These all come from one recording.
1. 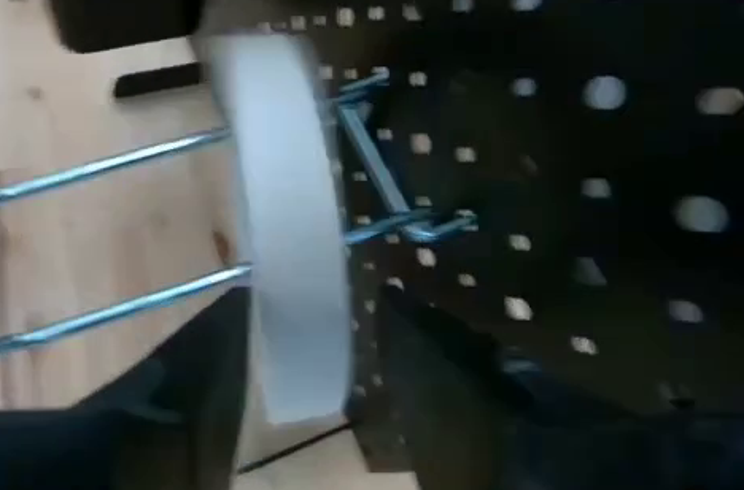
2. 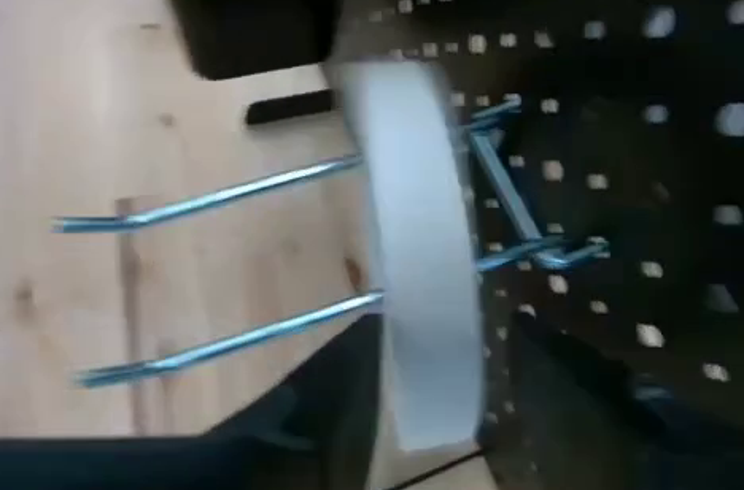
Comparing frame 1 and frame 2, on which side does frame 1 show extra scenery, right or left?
right
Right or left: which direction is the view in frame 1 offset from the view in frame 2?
right
